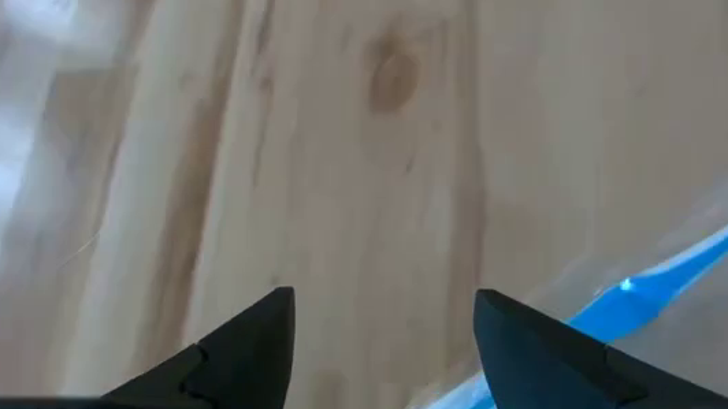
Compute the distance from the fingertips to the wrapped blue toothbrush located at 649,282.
7.1 centimetres.
